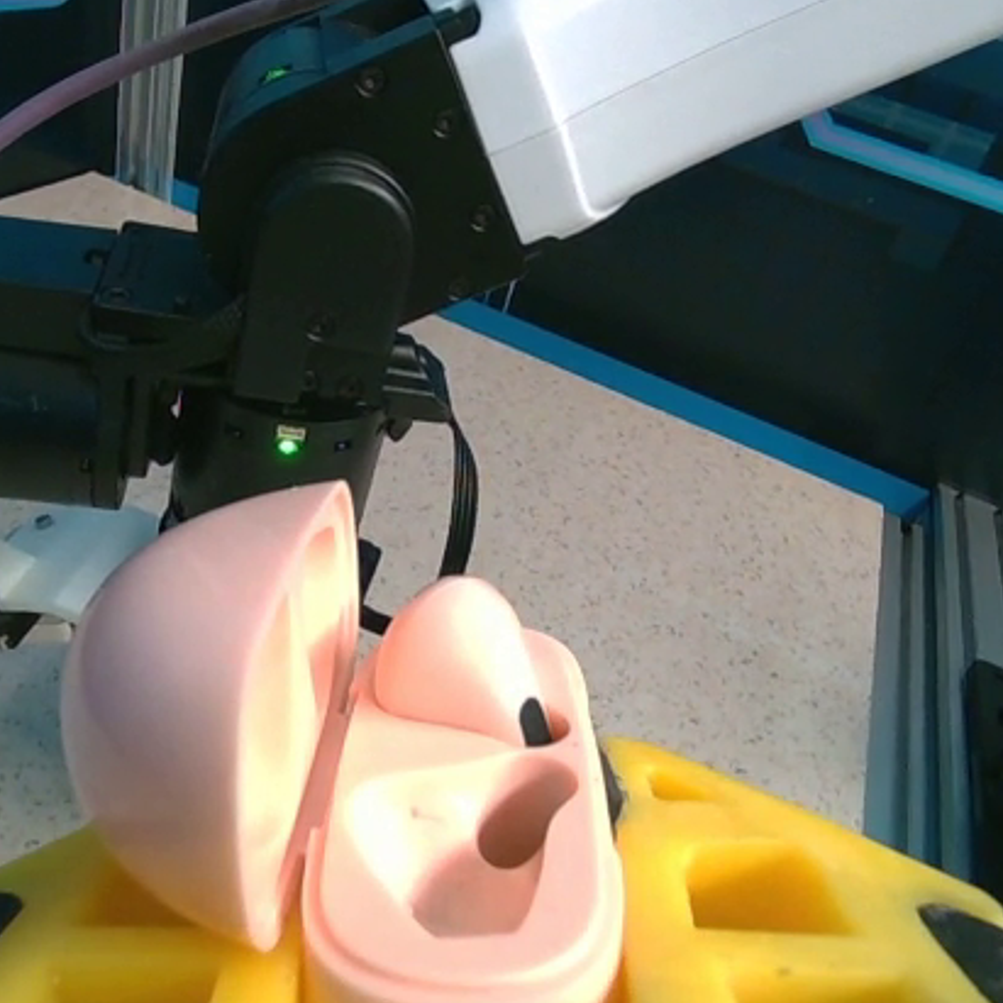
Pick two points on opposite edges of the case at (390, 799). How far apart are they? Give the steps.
True size ≈ 4.0 cm
Opposite edges: (120, 570), (614, 988)
Size in pixels = √((614 − 120)² + (988 − 570)²) = 647 px
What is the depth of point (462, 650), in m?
0.077
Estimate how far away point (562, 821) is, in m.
0.065
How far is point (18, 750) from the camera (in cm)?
36.4
